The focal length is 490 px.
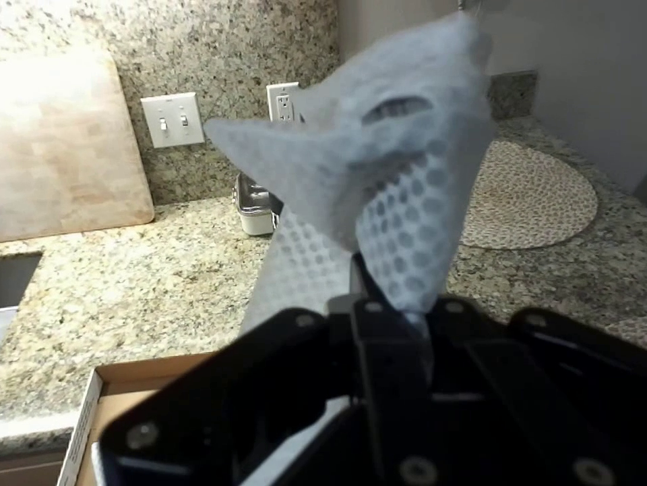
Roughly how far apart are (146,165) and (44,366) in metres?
0.517

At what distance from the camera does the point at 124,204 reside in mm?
1128

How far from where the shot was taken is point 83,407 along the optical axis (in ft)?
2.295

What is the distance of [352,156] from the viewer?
13.0 centimetres

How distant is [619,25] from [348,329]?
1295 millimetres

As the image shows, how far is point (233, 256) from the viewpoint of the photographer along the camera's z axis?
40.53 inches

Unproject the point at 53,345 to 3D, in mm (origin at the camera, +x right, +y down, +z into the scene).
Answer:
(-477, 181, 851)

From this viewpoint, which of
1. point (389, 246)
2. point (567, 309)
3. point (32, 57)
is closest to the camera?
point (389, 246)

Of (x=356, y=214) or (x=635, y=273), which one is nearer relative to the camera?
(x=356, y=214)

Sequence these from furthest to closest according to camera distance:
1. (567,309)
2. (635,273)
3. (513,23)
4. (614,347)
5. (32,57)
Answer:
1. (513,23)
2. (32,57)
3. (635,273)
4. (567,309)
5. (614,347)

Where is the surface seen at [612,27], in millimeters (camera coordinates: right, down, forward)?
(636, -476, 1127)

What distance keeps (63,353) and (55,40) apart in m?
0.605

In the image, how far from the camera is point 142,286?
0.970 metres

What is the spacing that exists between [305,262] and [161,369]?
0.666 m

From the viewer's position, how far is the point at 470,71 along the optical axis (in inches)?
4.86

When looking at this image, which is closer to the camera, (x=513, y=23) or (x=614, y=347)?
(x=614, y=347)

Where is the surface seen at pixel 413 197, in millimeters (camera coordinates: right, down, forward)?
(23, -12, 128)

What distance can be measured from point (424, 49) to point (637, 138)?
143.8 cm

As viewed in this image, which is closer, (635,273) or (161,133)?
(635,273)

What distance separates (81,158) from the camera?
1052mm

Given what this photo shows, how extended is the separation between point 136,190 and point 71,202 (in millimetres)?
149

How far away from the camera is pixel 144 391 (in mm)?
750

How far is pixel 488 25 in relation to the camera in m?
1.084
